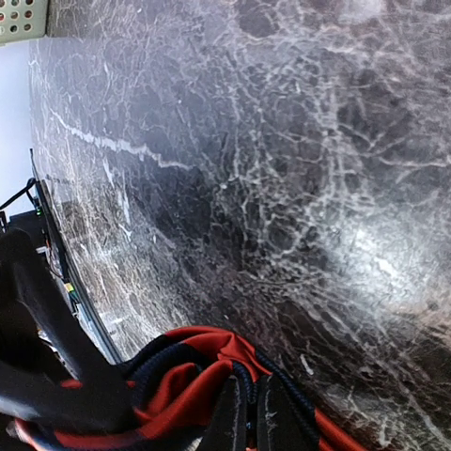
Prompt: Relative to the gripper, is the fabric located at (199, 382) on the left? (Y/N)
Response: Y

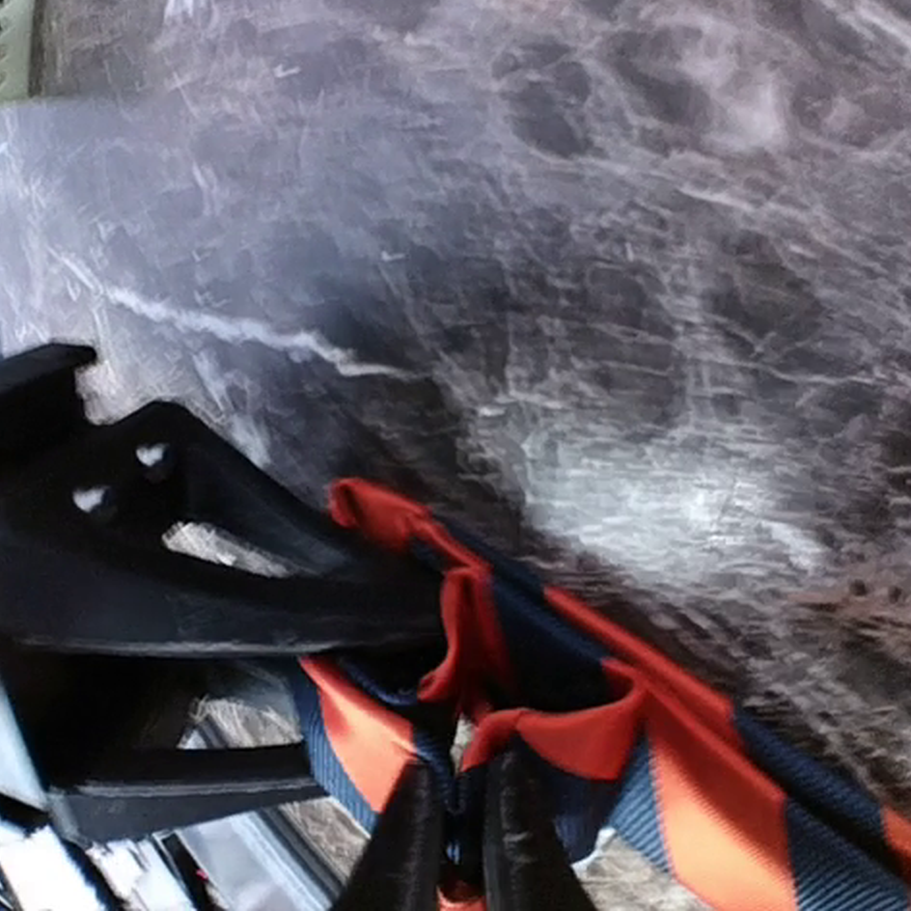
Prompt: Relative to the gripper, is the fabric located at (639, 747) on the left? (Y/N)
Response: N

